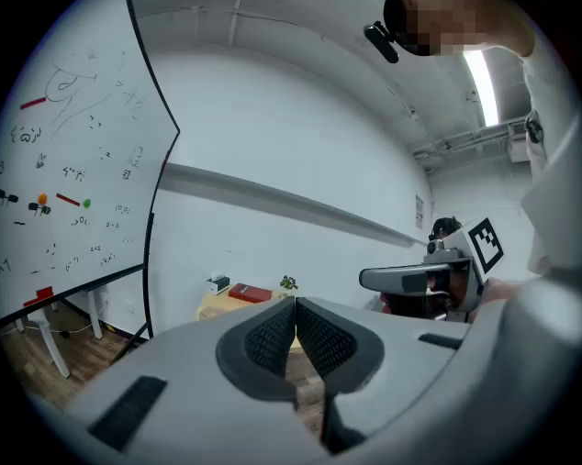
Q1. Measured from the camera, is the point at (330, 131) farther than the point at (407, 251)? Format: JSON
A1. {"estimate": false}

Q2. From the point at (407, 251), how far is the point at (402, 176) (meters)? Format: JSON
A2. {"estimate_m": 1.18}

Q3. Please determine how far apart the point at (372, 307) and the point at (330, 131) are. (Unit: meters) Format: JSON
A3. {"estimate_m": 2.11}

Q4. How far away does the point at (416, 180) sit from the point where this was shot (meters)? Format: JSON
A4. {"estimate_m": 1.81}

Q5. Between the point at (416, 180) and the point at (251, 212), what's the distance (meters)? Format: JSON
A5. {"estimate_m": 2.68}

Q6. Where along the depth axis is the point at (402, 176), counting from the camera (meters)? Format: JSON
A6. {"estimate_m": 1.59}

Q7. What is the depth value of the point at (251, 212) (meters)? Format: JSON
A7. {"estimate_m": 0.99}

Q8. What distance separates the point at (372, 307) from the camera (meters)? Format: JSON
A8. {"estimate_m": 1.55}

